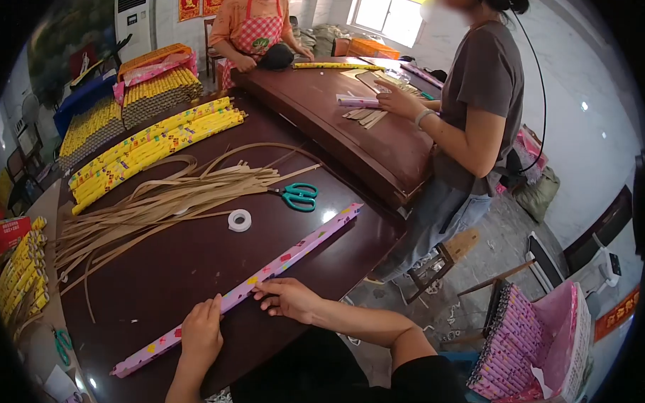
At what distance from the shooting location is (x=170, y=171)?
1.707 feet

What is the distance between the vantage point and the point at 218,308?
1.033ft

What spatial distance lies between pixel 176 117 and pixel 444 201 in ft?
3.085

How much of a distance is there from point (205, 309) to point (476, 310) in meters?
1.714

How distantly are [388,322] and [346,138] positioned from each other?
0.498 meters

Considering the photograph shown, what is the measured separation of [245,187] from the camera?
0.533 meters

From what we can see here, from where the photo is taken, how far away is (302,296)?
33.4cm

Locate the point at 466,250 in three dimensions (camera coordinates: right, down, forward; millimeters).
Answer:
(730, 241, 913)

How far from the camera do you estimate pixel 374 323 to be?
32.5 cm

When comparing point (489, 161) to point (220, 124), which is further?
point (220, 124)

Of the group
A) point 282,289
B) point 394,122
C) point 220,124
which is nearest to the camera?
point 282,289

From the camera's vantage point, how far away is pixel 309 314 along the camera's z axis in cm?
32.6

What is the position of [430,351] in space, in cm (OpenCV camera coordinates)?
(17.8, 24.2, 25.9)

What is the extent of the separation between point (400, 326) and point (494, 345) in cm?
83.6

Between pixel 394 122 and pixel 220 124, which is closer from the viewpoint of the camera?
pixel 220 124

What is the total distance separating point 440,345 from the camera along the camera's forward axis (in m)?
1.021

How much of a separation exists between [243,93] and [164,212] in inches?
25.30

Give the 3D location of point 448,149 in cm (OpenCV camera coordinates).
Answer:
(29.3, -12.2, 43.6)

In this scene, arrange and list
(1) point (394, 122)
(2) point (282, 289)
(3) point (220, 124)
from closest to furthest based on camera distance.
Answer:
1. (2) point (282, 289)
2. (3) point (220, 124)
3. (1) point (394, 122)

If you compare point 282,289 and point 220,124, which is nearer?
point 282,289

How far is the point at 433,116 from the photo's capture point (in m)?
0.467

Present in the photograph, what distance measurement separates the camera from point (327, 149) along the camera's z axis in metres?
0.685

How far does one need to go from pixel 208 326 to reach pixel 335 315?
20.8 cm
